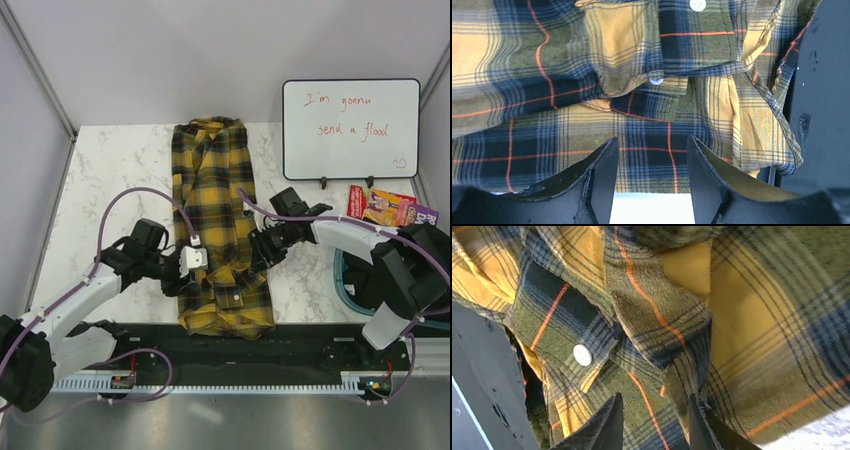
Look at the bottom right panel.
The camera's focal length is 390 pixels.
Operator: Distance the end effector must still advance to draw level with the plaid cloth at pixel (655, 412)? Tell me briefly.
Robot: Estimated 0.031 m.
